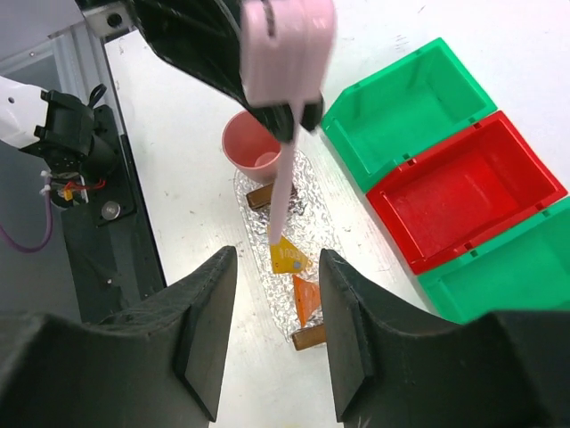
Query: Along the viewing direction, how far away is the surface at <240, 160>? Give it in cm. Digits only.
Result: 47.6
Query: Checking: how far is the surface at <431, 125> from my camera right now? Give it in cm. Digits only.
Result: 49.6
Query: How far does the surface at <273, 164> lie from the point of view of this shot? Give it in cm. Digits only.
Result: 41.2
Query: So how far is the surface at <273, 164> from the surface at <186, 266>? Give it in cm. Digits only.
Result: 20.7
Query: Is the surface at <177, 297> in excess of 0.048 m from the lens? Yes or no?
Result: yes
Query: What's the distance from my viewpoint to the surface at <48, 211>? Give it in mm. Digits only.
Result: 558
